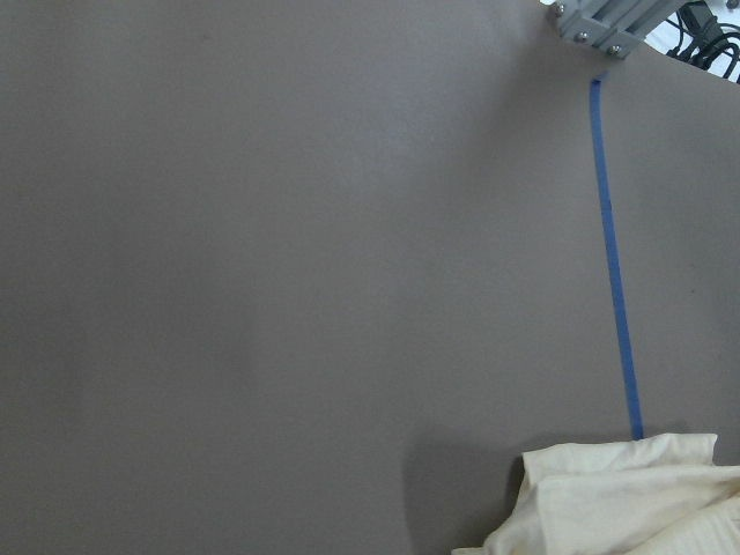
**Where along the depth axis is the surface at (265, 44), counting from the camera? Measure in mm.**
Looks like 311 mm.

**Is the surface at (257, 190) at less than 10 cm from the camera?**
no

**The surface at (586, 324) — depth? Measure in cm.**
Approximately 34.3 cm.

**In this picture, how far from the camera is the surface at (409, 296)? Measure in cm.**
Maybe 30.1 cm.

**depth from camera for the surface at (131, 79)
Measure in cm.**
That's 27.5 cm.

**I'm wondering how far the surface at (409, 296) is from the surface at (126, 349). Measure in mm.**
Roughly 146 mm.

